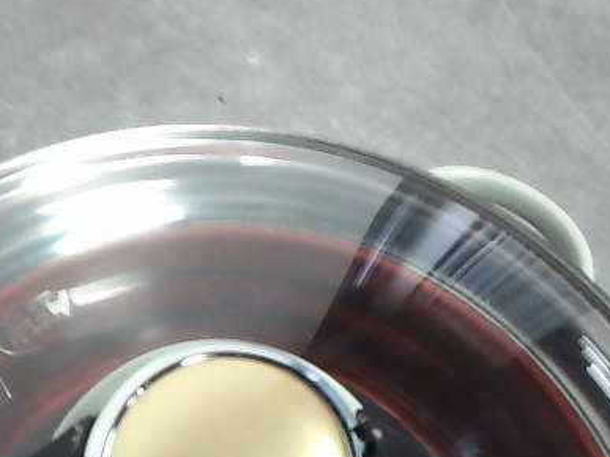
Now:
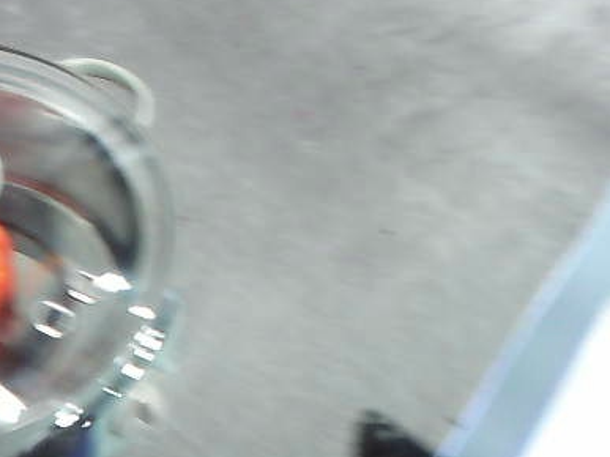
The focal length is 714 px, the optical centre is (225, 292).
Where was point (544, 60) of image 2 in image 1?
out of view
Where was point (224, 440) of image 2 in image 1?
out of view
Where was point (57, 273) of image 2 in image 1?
out of view
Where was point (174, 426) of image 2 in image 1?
out of view
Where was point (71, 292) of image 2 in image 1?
out of view
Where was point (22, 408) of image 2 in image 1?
out of view
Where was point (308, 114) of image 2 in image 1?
out of view
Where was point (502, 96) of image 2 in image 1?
out of view
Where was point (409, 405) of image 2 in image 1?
out of view
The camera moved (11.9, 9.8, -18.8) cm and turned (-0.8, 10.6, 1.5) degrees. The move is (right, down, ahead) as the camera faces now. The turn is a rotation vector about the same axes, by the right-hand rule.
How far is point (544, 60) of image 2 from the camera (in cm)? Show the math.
In image 1: out of view, so can't triangulate
Depth ≈ 71.2 cm
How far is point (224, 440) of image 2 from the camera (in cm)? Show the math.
In image 1: out of view, so can't triangulate
Depth ≈ 46.0 cm
